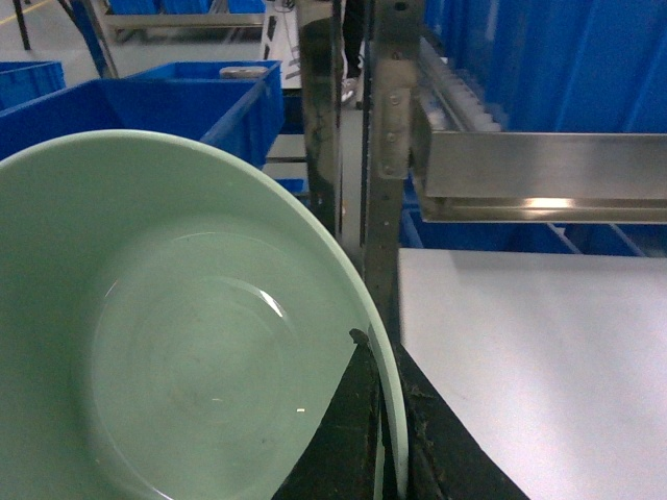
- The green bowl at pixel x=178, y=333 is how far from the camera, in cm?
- That's 12.3cm.
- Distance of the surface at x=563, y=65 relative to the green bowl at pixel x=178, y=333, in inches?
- That's roughly 15.8in.
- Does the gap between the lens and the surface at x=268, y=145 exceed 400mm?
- Yep
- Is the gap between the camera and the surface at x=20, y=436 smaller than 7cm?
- Nope
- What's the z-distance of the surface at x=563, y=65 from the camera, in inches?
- Maybe 14.7in.
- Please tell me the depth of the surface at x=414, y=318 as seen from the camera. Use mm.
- About 472mm from the camera.
